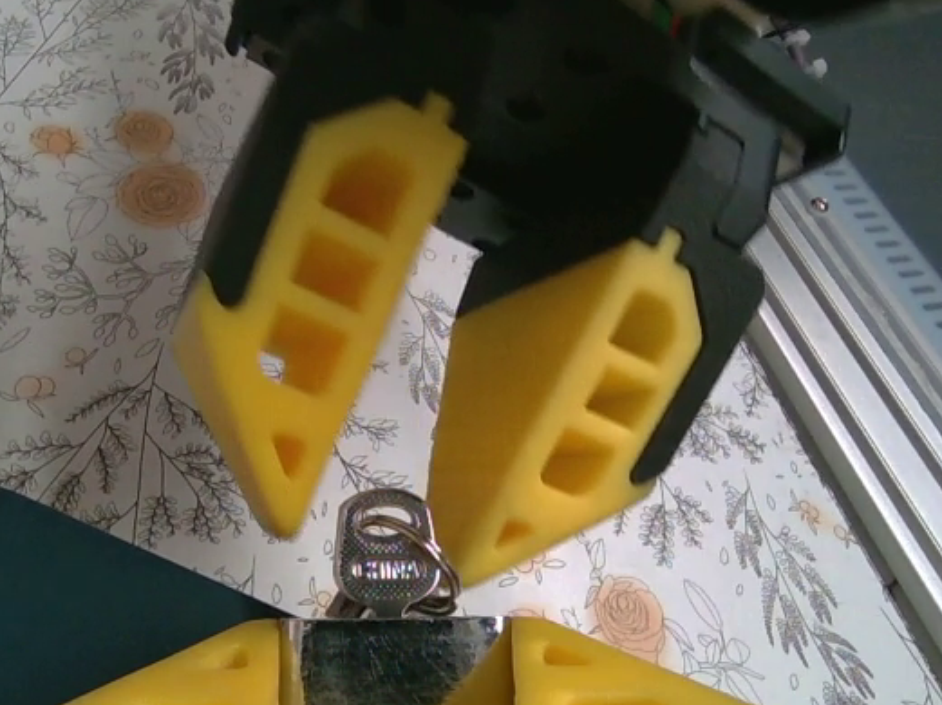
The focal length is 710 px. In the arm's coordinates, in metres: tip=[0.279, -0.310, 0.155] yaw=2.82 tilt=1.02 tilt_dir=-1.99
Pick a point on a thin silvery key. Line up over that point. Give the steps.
Thin silvery key: at (386, 570)
Going straight down, the gripper lands at: (395, 658)
Gap right in the picture ≈ -0.002 m
Gap up in the picture ≈ 0.010 m
Picture right, in the arm's axes = (cos(yaw), sin(yaw)) = (cos(2.82), sin(2.82)) = (-0.949, 0.316)
Picture up, in the arm's axes = (-sin(yaw), cos(yaw)) = (-0.316, -0.949)
Move = gap right × picture right + gap up × picture up = -0.002 × (-0.949, 0.316) + 0.010 × (-0.316, -0.949) = (-0.001, -0.010) m
New position = tip + move = (0.279, -0.310) + (-0.001, -0.010) = (0.278, -0.320) m
Distance to move = √((-0.001)² + (-0.010)²) = 0.010 m
Already lined up (within 0.02 m)? 0.010 < 0.02, so yes
